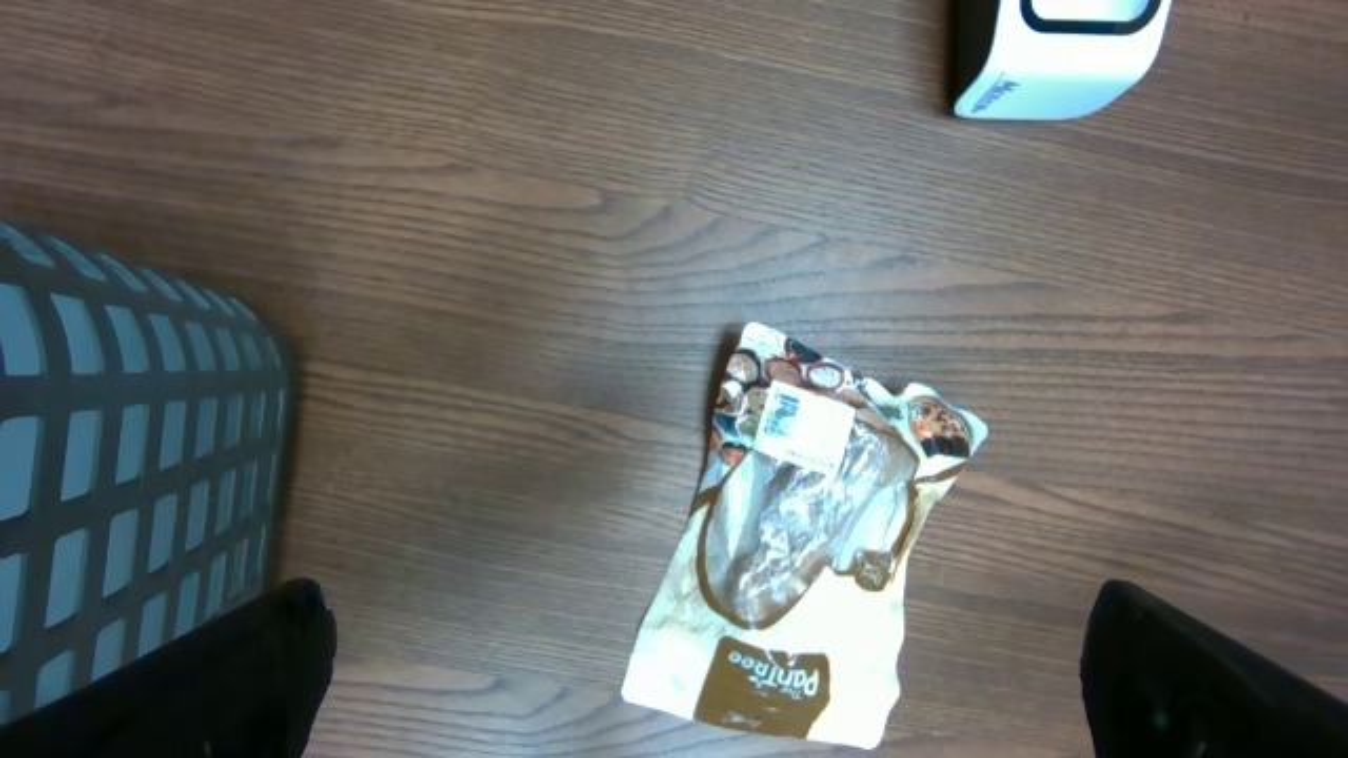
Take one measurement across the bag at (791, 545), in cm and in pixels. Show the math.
Real size ≈ 13.0 cm
Opposite edges: (693, 513), (903, 582)
Size in the image = √((903 − 693)² + (582 − 513)²) = 221 px
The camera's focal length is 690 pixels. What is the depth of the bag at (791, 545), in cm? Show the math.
Depth = focal length × real size / size in the image = 690 × 13.0 / 221 = 40.6 cm
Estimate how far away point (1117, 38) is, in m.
0.340
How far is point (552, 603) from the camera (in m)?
0.394
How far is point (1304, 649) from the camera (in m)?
0.433
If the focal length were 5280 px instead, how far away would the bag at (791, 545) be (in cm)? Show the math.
Depth = focal length × real size / size in the image = 5280 × 13.0 / 221 = 310.6 cm
